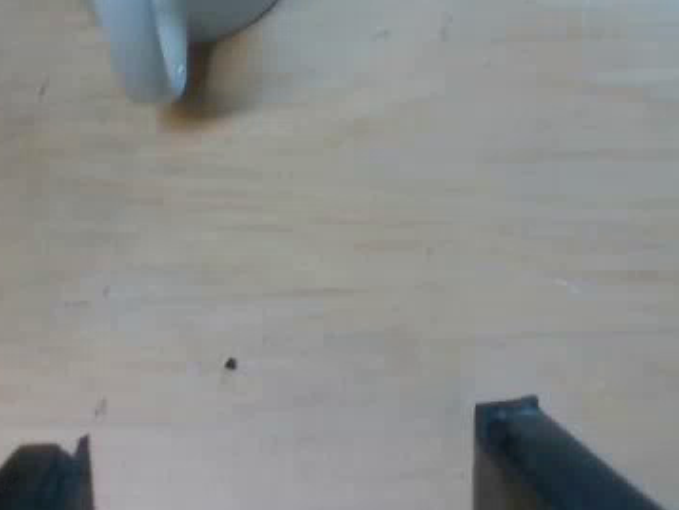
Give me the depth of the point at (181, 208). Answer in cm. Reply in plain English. From where the picture was taken, the point at (181, 208) is about 34.9 cm away.
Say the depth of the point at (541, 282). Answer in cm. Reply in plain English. The z-distance from the camera to the point at (541, 282) is 32.9 cm.
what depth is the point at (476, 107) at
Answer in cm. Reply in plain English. The z-distance from the camera to the point at (476, 107) is 35.8 cm.
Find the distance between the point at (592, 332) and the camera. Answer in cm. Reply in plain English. In camera coordinates, the point at (592, 332) has a depth of 32.1 cm.
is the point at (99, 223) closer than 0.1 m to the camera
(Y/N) N
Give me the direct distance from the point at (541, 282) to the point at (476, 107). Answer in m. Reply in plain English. The actual distance between the point at (541, 282) and the point at (476, 107) is close to 0.062 m.
